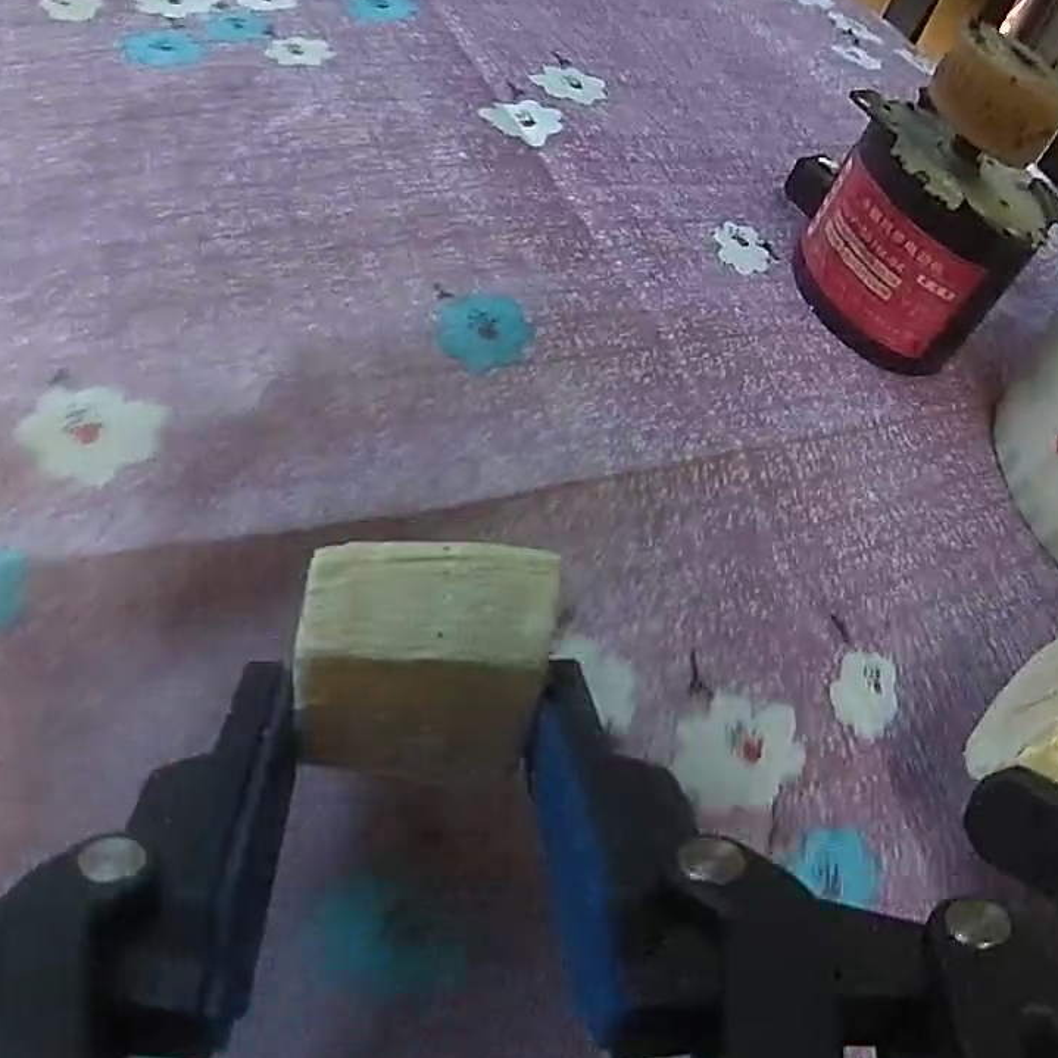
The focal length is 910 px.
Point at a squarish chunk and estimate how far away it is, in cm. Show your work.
Location: (431, 668)
Endpoints: (293, 644), (546, 675)
Span in the image = √((546 - 293)² + (675 - 644)²) = 255 px
Actual span ≈ 3.2 cm
Distance from the camera = focal length · actual span / span in the image = 910 · 3.2 / 255 = 11.4 cm
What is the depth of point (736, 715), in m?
0.16
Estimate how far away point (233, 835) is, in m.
0.08
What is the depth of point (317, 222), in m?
0.21
